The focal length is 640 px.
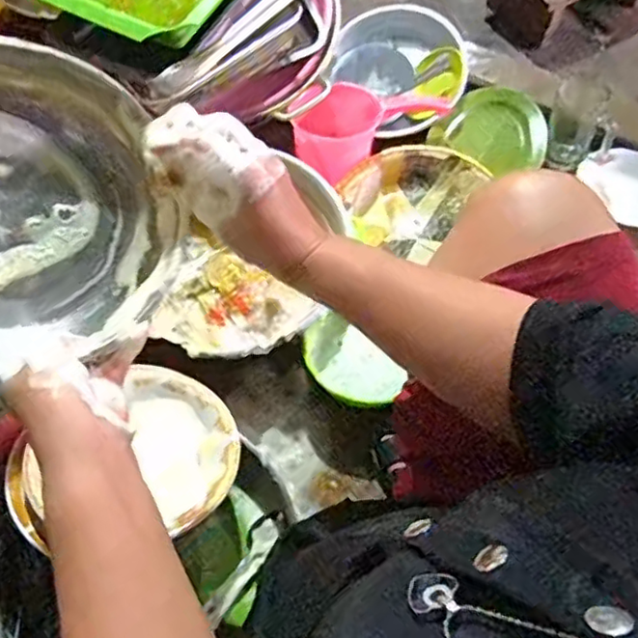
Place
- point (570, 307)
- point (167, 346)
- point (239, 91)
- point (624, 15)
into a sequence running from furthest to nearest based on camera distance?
point (624, 15)
point (239, 91)
point (167, 346)
point (570, 307)

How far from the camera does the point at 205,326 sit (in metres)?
0.872

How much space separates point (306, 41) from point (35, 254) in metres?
0.682

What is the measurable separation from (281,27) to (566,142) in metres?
0.483

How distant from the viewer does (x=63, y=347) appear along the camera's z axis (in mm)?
402

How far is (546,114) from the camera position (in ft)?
3.448

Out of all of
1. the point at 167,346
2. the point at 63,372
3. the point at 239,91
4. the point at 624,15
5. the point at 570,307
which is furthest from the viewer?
the point at 624,15

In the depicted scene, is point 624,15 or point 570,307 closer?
point 570,307

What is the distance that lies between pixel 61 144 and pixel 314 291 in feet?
0.768

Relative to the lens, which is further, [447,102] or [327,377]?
[447,102]

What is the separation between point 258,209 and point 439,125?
2.280 feet

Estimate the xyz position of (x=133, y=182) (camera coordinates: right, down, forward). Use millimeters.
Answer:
(-151, -110, 501)

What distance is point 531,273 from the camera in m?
0.481

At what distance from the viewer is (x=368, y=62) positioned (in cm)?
107.2

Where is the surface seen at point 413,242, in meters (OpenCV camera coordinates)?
(0.141, -0.118, 0.981)

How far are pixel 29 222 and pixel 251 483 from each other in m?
0.447

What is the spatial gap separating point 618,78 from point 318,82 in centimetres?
74.5

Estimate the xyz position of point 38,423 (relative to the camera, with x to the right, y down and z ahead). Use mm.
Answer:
(-165, 60, 361)

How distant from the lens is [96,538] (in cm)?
33.9

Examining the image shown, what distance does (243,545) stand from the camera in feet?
2.469

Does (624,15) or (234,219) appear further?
(624,15)

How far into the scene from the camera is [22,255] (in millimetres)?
464

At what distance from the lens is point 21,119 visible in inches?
18.56
